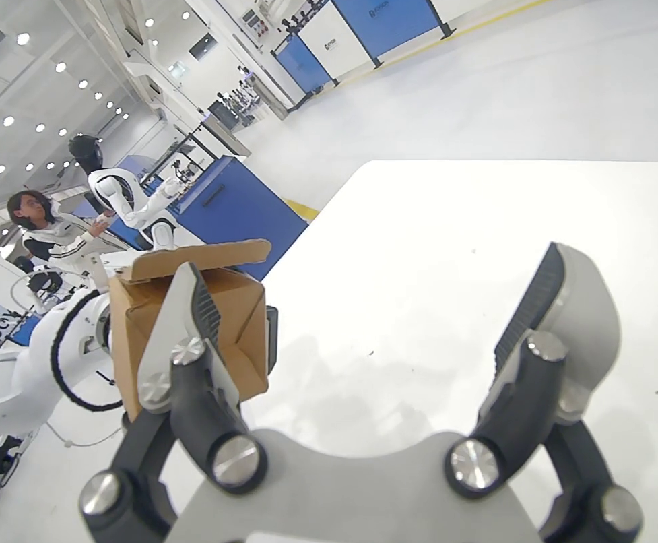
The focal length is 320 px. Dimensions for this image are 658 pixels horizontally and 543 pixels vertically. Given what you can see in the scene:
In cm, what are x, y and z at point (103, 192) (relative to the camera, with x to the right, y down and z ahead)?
(-164.2, -58.0, 239.0)

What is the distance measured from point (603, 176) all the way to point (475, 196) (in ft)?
0.567

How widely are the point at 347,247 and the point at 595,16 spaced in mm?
2441

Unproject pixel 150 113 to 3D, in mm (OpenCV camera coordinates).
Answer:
(-3441, -3072, 6186)

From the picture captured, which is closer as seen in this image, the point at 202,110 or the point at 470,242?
the point at 470,242

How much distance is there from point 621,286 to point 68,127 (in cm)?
803.2

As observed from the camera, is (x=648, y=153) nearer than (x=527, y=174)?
No

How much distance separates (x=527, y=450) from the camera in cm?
6.0

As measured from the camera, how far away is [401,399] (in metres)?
0.391

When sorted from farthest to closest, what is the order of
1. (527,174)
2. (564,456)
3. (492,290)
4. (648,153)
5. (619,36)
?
1. (619,36)
2. (648,153)
3. (527,174)
4. (492,290)
5. (564,456)

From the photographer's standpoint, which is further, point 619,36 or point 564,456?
point 619,36

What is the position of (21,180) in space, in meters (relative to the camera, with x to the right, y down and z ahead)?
(-5.629, -1.638, 5.843)

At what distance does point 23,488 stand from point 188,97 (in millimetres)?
6189

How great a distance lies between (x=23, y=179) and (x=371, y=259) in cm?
792.0

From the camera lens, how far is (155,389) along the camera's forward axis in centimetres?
8.5

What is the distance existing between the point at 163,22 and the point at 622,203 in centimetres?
766.8

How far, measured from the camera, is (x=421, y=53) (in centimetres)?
347.5

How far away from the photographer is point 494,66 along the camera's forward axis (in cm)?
220.0

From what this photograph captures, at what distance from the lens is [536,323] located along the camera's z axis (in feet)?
0.251

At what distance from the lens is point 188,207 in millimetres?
1610

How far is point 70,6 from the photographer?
4.640 m

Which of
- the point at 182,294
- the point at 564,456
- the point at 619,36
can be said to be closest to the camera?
the point at 564,456

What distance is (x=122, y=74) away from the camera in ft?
19.664
